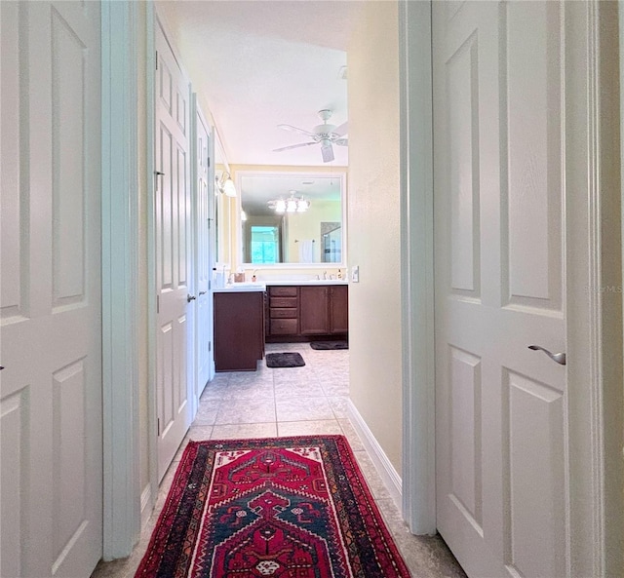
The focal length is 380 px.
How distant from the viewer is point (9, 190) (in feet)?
2.73

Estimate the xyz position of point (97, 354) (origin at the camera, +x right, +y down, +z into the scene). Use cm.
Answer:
(-71, 22, 127)

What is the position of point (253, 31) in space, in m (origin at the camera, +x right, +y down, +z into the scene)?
(-0.36, -1.59, 2.36)

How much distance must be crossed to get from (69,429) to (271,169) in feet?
16.3

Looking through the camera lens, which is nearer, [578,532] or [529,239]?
[578,532]

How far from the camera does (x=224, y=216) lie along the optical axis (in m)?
5.16

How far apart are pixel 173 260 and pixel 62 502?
1.18m

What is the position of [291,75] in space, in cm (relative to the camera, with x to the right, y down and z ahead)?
(-16, -163, 293)

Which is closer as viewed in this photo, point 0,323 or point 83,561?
point 0,323

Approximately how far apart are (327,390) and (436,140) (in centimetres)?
227

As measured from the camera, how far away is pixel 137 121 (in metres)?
1.38

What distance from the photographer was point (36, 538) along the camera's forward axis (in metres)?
0.92

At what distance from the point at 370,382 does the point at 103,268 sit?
135 centimetres

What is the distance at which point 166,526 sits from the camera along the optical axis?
4.75 feet

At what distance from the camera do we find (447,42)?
4.25 ft

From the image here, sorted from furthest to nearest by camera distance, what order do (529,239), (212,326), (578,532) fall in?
(212,326)
(529,239)
(578,532)

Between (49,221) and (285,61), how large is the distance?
7.58 ft

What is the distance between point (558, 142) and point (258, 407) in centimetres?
243

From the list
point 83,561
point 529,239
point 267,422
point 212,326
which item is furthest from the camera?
point 212,326

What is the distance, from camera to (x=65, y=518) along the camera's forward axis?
42.0 inches

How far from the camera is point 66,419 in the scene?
1074 mm

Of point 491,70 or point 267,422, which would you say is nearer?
point 491,70

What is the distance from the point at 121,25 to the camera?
1.29 m
